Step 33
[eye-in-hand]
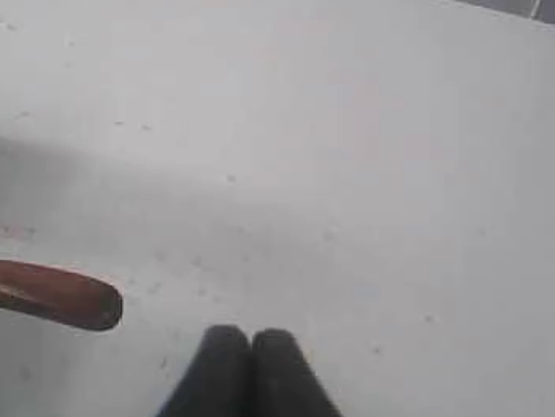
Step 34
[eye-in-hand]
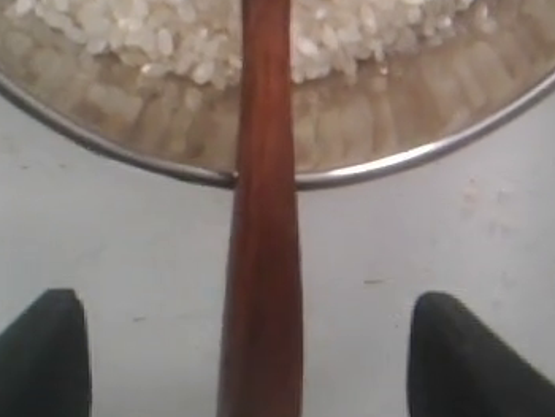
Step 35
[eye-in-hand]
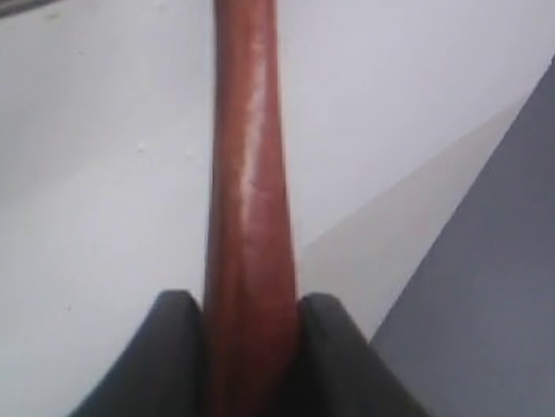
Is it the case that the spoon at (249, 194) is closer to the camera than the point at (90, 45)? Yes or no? Yes.
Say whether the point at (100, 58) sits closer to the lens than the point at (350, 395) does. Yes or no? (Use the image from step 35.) No.
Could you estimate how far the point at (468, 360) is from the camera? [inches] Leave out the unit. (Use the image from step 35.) 52.6
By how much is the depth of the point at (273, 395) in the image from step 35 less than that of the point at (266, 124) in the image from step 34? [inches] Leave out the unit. 1.0
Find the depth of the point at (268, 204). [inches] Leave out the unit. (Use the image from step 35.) 4.1
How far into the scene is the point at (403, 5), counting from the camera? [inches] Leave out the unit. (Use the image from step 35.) 15.6
